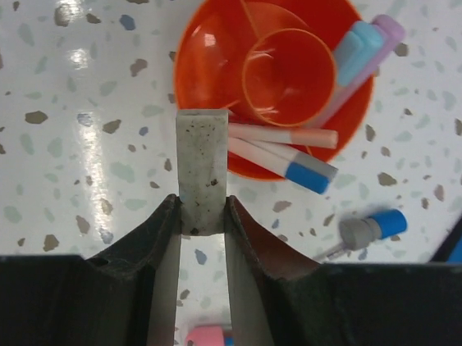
### How far must I push the gripper forward so the fingertips line up with the blue-capped marker located at (298, 172), in cm?
6.0

### What is the lateral distance, with direction, from the gripper tips to the blue-capped marker located at (298, 172), in cm?
6.8 to the right

### Please tell me the depth of the grey-white speckled eraser block located at (201, 157) as seen from the camera. Use cm.
12.8

